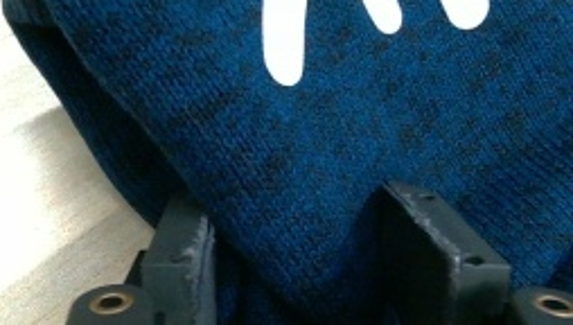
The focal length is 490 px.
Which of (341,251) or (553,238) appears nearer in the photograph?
(341,251)

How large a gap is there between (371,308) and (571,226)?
0.182 ft

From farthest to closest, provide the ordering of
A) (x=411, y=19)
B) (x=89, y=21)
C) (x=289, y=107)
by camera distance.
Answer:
1. (x=411, y=19)
2. (x=289, y=107)
3. (x=89, y=21)

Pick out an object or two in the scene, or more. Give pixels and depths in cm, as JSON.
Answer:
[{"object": "knit", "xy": [459, 113], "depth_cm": 12.0}]

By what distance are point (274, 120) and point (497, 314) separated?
4.8 cm

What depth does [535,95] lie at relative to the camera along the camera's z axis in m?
0.127

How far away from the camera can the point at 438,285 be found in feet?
0.237

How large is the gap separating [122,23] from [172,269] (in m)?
0.037

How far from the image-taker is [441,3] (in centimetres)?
11.8

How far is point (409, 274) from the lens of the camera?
0.081 m

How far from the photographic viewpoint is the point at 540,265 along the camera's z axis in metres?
0.102

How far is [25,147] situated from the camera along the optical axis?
0.358ft

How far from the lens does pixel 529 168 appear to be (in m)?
0.126

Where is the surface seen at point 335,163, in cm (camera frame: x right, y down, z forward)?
(0.9, 0.0, 9.0)

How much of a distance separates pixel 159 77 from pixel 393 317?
60 mm

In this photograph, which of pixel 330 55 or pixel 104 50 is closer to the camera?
pixel 104 50

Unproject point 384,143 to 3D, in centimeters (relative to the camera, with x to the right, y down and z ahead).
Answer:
(1.8, -0.3, 9.4)

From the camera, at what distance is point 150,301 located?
63 millimetres
